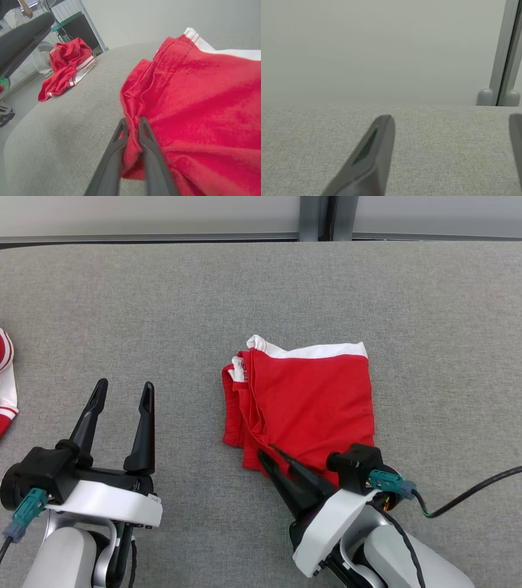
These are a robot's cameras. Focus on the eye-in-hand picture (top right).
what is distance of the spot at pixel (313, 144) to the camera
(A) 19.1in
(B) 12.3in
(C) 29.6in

(B) 12.3in

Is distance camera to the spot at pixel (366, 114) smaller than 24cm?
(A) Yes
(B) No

(B) No

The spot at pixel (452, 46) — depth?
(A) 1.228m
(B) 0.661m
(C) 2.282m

(B) 0.661m

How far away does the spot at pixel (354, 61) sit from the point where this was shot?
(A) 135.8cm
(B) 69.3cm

(B) 69.3cm

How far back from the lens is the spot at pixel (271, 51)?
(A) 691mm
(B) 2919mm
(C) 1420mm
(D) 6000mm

(A) 691mm

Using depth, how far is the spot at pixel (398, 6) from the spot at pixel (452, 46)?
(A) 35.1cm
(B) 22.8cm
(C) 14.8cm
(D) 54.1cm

(C) 14.8cm

